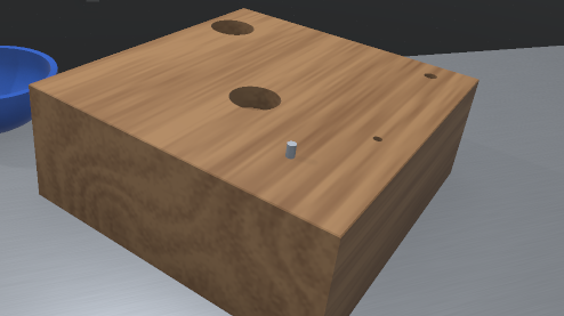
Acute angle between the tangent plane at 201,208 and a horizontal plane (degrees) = 90
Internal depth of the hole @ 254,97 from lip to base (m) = 0.013
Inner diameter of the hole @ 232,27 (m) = 0.029
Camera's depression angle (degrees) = 32
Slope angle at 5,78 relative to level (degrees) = 56
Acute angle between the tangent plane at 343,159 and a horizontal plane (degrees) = 0
